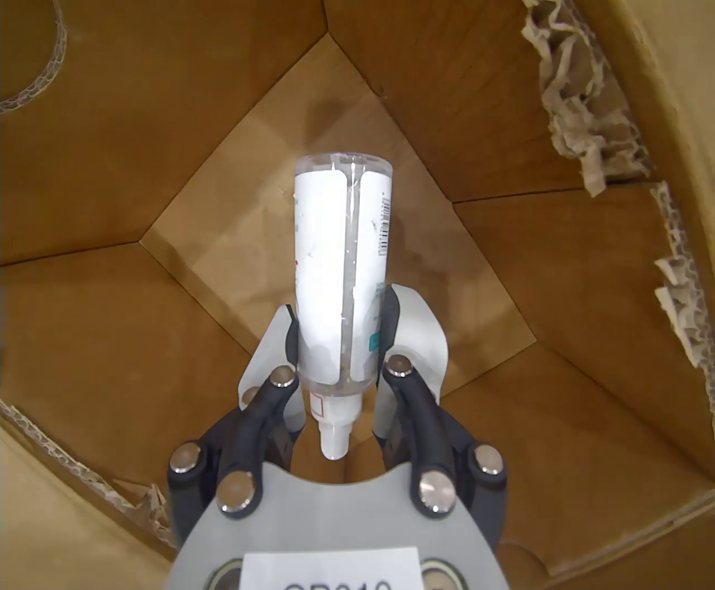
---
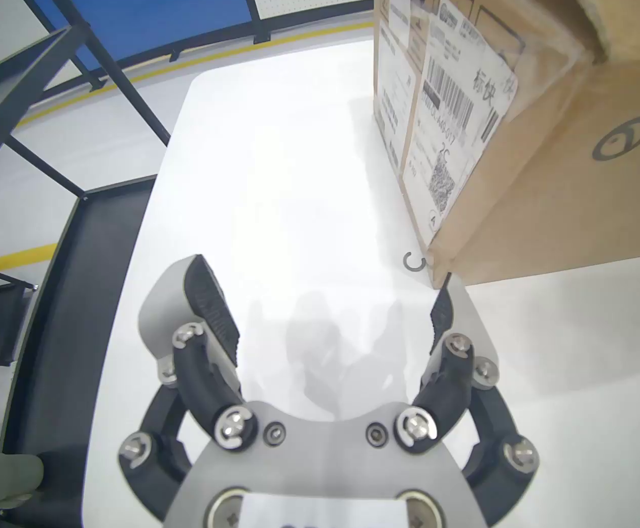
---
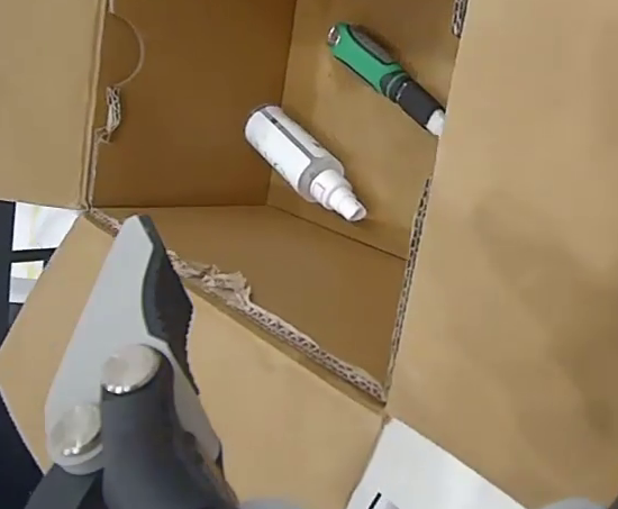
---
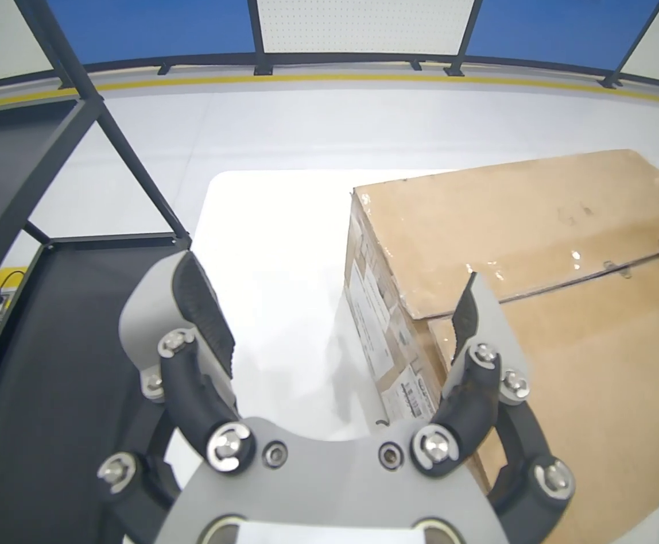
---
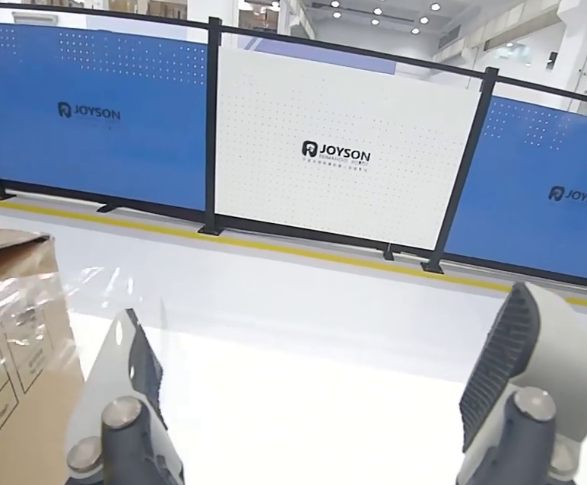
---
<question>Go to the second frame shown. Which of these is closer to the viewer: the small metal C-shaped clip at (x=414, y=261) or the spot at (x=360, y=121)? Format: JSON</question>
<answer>{"value": "small metal C-shaped clip at (x=414, y=261)"}</answer>
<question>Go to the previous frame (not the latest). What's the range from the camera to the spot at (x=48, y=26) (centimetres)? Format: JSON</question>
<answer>{"value_cm": 30.2}</answer>
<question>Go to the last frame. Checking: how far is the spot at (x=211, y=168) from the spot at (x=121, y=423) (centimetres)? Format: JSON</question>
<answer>{"value_cm": 239.1}</answer>
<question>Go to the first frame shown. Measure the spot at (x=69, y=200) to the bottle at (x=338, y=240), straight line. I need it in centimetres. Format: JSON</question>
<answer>{"value_cm": 15.0}</answer>
